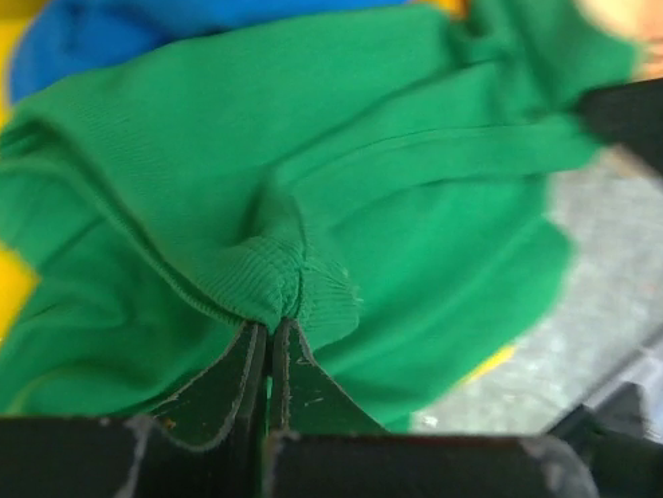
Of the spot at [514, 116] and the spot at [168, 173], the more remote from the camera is the spot at [514, 116].
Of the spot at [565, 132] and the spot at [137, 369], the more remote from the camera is the spot at [565, 132].
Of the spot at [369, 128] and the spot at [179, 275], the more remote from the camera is the spot at [369, 128].
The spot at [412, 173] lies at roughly 22.8 cm from the camera.
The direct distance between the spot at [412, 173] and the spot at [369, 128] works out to 2.7 cm.
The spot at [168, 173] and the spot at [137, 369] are 7.4 cm apart.
